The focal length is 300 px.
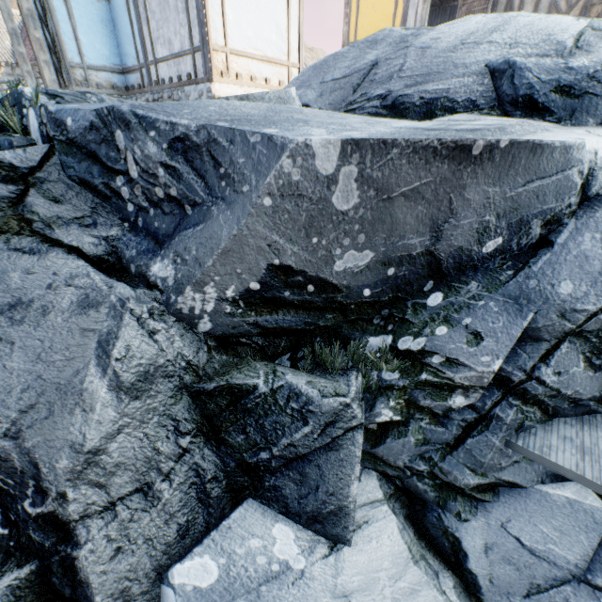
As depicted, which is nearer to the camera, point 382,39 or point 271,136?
point 271,136

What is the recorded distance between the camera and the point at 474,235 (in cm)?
297

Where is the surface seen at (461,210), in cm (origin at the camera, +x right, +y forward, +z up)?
(149, 280, 84)

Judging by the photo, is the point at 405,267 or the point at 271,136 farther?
the point at 405,267

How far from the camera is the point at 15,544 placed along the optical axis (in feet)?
8.20

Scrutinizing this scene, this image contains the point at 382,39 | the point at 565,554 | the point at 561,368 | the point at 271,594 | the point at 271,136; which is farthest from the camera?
the point at 382,39

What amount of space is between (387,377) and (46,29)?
42.1 ft

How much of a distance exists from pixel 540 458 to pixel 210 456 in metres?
3.57

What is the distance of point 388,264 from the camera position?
3037 millimetres

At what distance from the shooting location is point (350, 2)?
43.0 ft

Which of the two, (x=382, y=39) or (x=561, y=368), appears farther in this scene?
(x=382, y=39)

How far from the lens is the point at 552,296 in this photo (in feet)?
9.68

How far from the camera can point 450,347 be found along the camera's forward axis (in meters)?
3.05

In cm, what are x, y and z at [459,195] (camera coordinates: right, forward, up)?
(143, 271, 95)

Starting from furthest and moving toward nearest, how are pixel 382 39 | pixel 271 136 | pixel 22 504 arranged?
pixel 382 39
pixel 22 504
pixel 271 136

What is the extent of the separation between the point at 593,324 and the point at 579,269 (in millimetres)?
576

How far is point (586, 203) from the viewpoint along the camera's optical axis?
121 inches

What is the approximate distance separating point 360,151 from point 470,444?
3443 millimetres

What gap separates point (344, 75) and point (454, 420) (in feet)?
17.0

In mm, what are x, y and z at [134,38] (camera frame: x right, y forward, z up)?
(-4628, 8391, 7329)

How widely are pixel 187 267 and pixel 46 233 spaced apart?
1270 millimetres

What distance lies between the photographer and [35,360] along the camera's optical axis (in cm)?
241

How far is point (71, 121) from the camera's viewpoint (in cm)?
270
